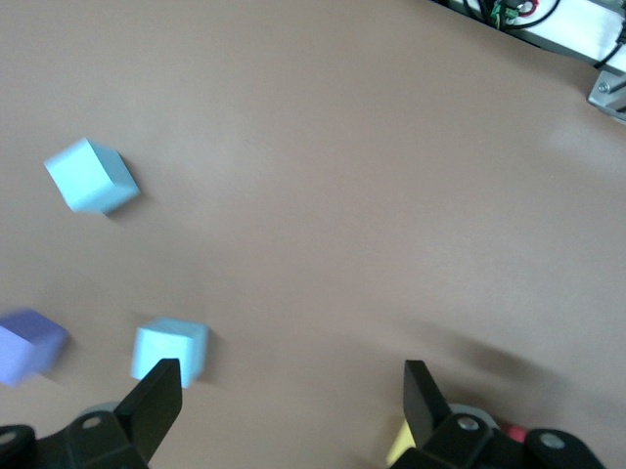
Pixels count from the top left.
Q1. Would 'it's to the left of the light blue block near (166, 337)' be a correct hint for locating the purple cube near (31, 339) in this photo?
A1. yes

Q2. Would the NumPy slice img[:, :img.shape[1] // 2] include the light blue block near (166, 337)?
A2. yes

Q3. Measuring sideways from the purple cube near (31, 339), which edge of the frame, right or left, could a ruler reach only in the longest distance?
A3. right

